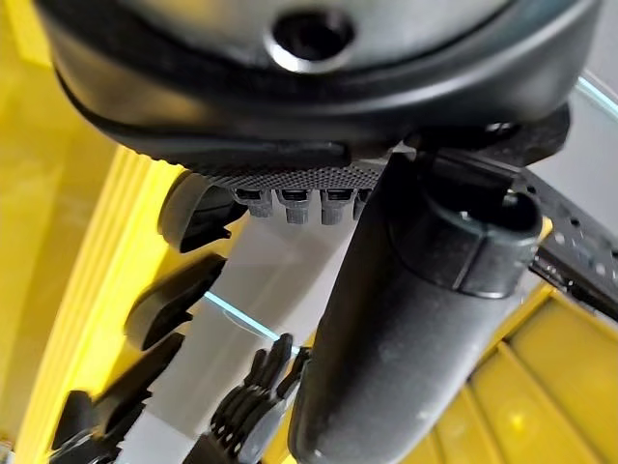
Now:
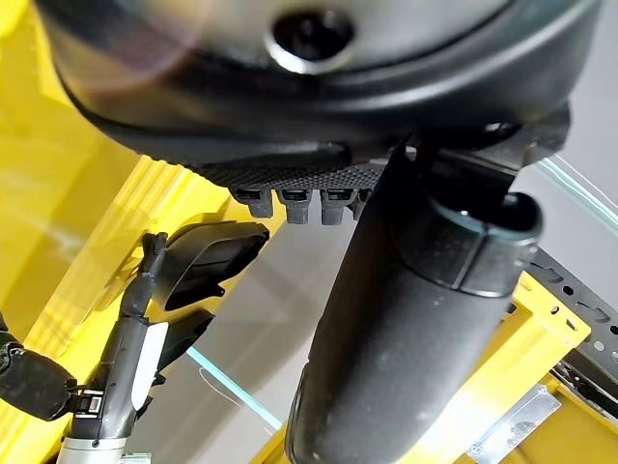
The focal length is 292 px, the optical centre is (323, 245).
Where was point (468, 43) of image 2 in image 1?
on the gripper
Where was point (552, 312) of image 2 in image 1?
hidden
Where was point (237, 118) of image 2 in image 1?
on the gripper
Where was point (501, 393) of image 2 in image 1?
hidden
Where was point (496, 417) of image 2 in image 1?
hidden
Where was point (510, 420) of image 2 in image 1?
hidden
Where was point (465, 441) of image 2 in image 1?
hidden
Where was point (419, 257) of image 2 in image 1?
on the gripper
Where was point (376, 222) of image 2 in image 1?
on the gripper
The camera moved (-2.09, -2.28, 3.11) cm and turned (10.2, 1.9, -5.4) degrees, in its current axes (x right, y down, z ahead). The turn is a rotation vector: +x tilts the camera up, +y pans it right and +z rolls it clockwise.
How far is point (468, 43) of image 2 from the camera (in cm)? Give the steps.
Match in image 1: it moves with the camera, so can't triangulate
Depth: about 3.9 cm
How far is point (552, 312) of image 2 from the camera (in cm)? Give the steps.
Match in image 1: hidden, so can't triangulate
Depth: about 29.2 cm
